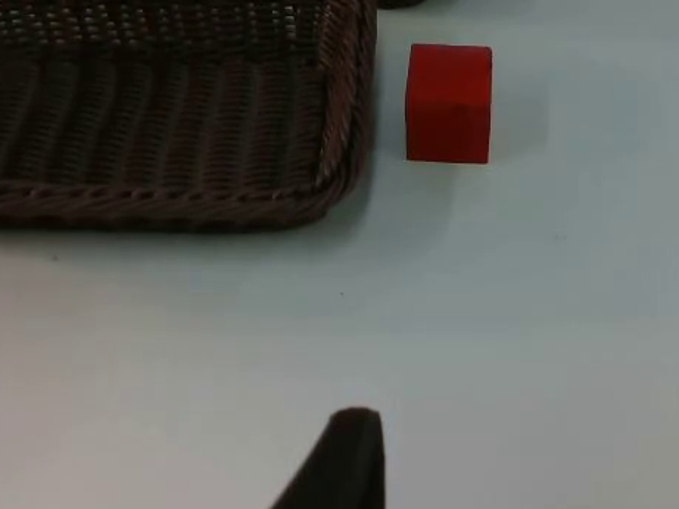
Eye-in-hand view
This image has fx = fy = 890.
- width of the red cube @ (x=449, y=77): 5cm
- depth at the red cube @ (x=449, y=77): 50cm
